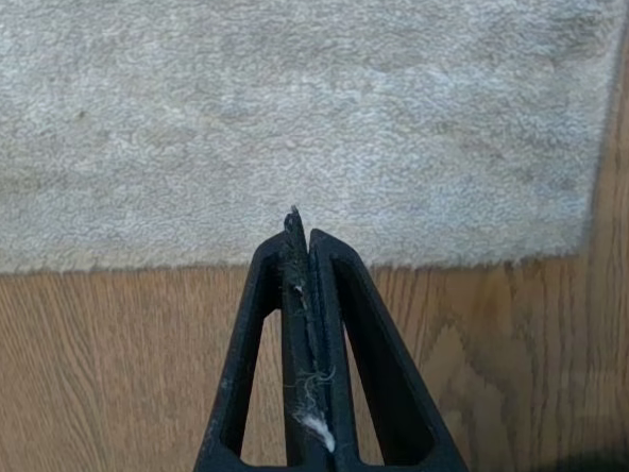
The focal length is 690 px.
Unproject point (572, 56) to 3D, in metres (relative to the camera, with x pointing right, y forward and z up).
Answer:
(0.155, 0.445, 0.108)

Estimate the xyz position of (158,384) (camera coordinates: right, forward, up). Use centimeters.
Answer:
(-12.4, 52.9, -11.7)

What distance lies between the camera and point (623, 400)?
56.2cm

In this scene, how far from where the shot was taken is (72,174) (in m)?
0.456

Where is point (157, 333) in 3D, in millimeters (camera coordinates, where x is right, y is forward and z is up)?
(-120, 513, -74)

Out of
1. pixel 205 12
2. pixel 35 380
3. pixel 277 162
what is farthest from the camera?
pixel 35 380

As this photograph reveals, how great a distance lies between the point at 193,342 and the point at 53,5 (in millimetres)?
253

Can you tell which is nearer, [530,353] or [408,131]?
[408,131]

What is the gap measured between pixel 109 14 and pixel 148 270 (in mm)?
176

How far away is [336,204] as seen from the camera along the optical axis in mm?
471

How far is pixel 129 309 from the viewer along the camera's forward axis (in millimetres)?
504

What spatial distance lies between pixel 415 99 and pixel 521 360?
227 mm

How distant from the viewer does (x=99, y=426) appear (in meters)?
0.540

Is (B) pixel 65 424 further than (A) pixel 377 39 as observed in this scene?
Yes

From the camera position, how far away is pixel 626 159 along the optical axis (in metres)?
0.490

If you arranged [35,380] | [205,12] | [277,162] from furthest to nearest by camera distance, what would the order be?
1. [35,380]
2. [277,162]
3. [205,12]

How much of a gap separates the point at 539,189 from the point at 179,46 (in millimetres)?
250

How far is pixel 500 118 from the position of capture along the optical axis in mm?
452

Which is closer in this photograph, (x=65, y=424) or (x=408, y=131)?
(x=408, y=131)

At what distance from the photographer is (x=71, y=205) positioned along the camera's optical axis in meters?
0.464

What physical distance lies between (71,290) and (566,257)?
36.1cm

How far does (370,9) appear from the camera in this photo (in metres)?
0.431

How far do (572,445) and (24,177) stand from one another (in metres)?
0.475
